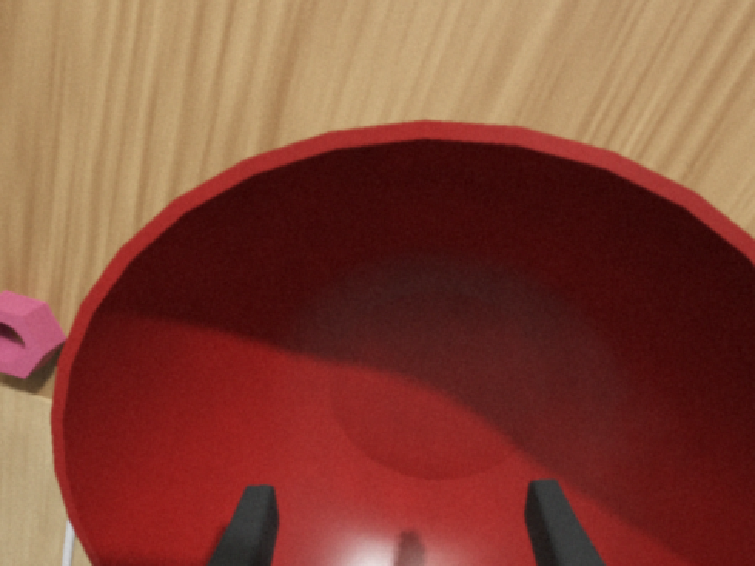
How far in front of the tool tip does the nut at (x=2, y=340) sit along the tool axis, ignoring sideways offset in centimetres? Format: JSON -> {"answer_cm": 8.6}
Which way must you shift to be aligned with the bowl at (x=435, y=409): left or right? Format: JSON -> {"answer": "right"}
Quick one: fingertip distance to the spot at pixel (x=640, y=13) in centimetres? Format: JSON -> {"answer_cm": 14.3}
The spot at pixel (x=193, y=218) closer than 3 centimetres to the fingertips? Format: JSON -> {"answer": false}
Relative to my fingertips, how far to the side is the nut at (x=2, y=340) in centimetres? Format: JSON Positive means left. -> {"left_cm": 14.6}
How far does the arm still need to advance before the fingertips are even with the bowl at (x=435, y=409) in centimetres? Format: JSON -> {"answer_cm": 6.7}
